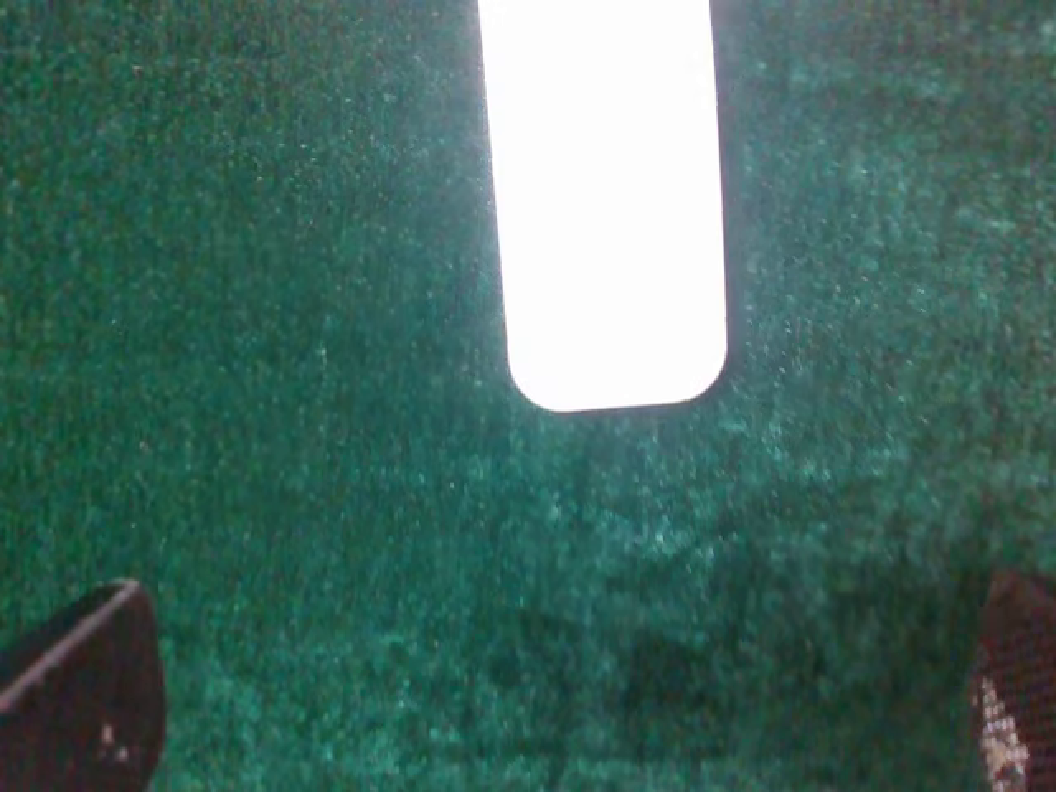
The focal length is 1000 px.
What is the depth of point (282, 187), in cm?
30.3
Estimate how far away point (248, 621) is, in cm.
31.3
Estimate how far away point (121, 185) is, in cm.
30.1
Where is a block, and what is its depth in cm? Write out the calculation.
Location: (609, 198)
Edges: (496, 208), (721, 192)
Apparent span = sqrt((721 - 496)**2 + (208 - 192)**2) = 226 px
Actual span ~ 6.7 cm
Distance = focal length * actual span / apparent span = 1000 * 6.7 / 226 = 29.6 cm
